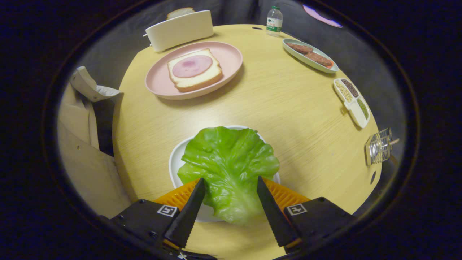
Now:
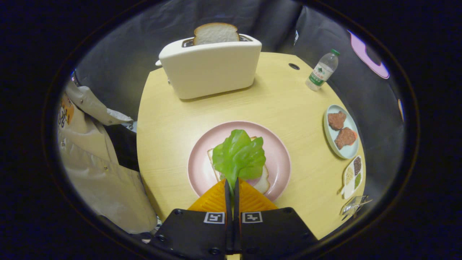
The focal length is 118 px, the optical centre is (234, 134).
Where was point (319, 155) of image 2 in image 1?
[287, 65]
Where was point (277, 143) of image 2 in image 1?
[226, 49]
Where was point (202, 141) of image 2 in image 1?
[166, 61]
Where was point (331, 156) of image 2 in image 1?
[303, 68]
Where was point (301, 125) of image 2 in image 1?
[259, 48]
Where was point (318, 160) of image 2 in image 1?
[286, 67]
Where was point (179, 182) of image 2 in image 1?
[143, 96]
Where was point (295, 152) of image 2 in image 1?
[253, 60]
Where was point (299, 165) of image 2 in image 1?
[260, 68]
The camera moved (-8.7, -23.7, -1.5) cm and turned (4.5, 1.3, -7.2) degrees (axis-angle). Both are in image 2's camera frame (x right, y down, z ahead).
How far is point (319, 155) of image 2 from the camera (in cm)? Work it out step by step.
Same point in image 1: (287, 65)
Lens distortion: too large to triangulate
Depth: about 26.6 cm
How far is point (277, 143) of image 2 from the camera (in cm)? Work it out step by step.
Same point in image 1: (226, 49)
Lens distortion: too large to triangulate
Depth: about 24.2 cm
